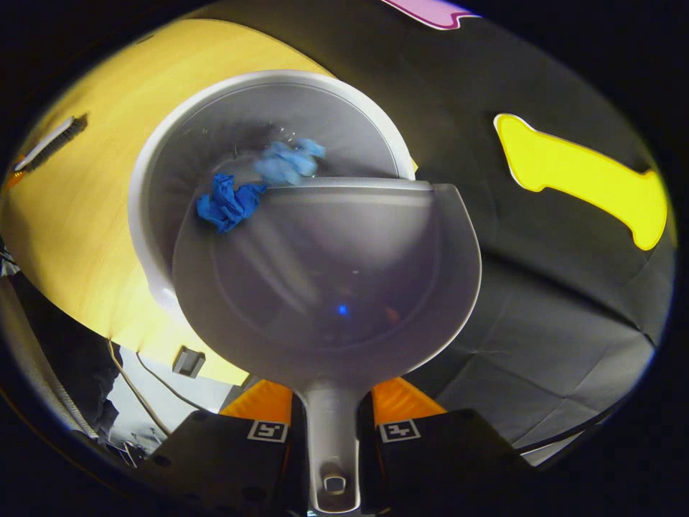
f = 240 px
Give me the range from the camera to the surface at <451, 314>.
Around 129 millimeters.
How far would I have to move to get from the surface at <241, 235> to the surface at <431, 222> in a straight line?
Around 143 millimeters.
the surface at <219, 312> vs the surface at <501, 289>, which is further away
The surface at <501, 289>.
